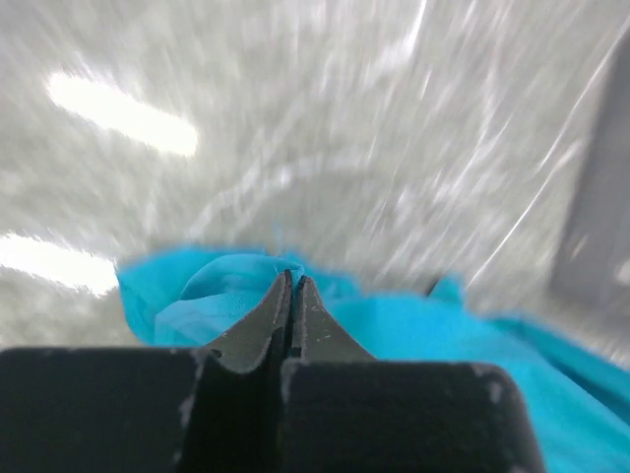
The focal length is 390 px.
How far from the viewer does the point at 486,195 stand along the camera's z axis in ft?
1.507

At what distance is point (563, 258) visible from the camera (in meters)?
0.514

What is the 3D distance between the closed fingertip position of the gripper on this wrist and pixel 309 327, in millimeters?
57

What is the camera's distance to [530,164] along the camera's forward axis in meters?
0.477

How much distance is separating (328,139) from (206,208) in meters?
0.137

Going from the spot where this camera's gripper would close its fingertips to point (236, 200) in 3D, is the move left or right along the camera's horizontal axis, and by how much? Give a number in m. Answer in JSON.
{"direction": "left", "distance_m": 0.066}

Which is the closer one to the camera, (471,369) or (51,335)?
(471,369)

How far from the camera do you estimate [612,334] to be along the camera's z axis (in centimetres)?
56.9

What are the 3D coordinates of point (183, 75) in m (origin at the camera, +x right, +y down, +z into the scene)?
(-0.113, -0.143, 0.334)

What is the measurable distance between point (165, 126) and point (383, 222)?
9.22 inches

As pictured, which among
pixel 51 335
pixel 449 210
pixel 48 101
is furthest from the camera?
pixel 449 210

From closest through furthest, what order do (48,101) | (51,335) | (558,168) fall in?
(48,101) → (51,335) → (558,168)

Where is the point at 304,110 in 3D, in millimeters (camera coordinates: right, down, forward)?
(-9, -124, 374)

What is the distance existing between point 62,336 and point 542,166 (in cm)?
55.8

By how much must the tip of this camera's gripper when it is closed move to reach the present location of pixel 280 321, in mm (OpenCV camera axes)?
(-3, 3, -53)

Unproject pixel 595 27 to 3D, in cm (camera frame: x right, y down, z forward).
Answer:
(35.9, -27.0, 48.7)

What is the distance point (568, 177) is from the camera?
50.1cm

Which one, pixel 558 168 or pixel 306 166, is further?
pixel 558 168

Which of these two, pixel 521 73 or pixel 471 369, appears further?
pixel 521 73

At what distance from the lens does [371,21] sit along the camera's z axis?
386mm

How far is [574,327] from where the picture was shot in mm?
538

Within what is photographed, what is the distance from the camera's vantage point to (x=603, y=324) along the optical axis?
0.559 m

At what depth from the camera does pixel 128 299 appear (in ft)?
1.106

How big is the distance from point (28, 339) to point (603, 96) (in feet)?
2.317

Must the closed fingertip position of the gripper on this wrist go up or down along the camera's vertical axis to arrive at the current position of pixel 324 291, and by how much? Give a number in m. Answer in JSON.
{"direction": "down", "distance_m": 0.034}

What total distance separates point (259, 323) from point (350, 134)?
328mm

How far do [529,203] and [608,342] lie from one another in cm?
27.3
